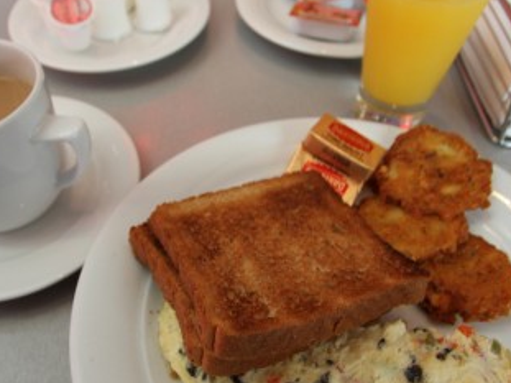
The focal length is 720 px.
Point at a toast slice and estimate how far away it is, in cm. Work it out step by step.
Location: (268, 270)
Edge pixels: (137, 257), (426, 280)
Span in pixels = sqrt((426 - 137)**2 + (280 - 257)**2) = 290 px
True span ~ 13.3 cm
Distance from the camera = focal length * true span / span in pixels = 720 * 13.3 / 290 = 33.0 cm
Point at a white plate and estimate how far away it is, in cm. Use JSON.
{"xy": [15, 250], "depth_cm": 36.7}
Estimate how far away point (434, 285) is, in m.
0.34
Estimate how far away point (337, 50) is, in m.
0.48
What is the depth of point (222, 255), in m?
0.34
